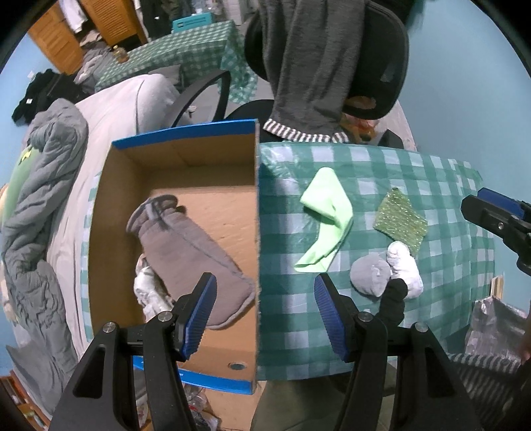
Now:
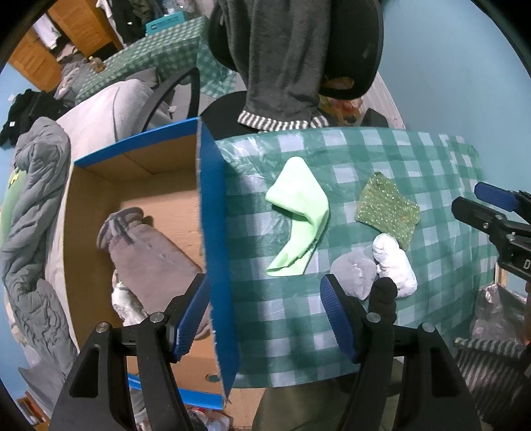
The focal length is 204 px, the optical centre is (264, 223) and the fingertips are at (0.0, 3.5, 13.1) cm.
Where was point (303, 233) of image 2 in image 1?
[329, 235]
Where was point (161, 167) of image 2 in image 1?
[199, 161]
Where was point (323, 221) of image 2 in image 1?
[347, 226]
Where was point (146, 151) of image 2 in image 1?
[194, 143]
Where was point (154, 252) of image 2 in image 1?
[189, 240]
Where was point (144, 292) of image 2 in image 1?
[174, 278]
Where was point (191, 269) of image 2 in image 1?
[224, 259]
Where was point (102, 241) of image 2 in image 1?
[133, 224]
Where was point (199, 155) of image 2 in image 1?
[258, 154]
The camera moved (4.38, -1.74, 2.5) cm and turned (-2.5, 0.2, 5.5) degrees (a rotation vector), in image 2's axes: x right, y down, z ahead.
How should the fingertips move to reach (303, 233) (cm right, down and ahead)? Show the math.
In image 1: (329, 235)
Lens distortion: too large to triangulate
Depth: about 25.5 cm
Right of the camera = (x - centre x) * depth / focal length = (303 - 264) * 25.5 / 204 = 4.9 cm
Down from the camera = (y - centre y) * depth / focal length = (233 - 223) * 25.5 / 204 = 1.2 cm
Offset = (right, down, depth) - fingertips = (4.9, 1.2, 25.5) - (0.0, 3.5, 13.1) = (4.9, -2.3, 12.4) cm
Is that point where the fingertips would close? no
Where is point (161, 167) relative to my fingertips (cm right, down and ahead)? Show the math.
In image 1: (199, 161)
Lens distortion: too large to triangulate
Depth: about 27.3 cm
Right of the camera: about -15.7 cm
Down from the camera: about -8.5 cm
Offset = (right, down, depth) - fingertips = (-15.7, -8.5, 27.3) - (0.0, 3.5, 13.1) = (-15.7, -12.0, 14.2) cm
Is that point where the fingertips would close? no
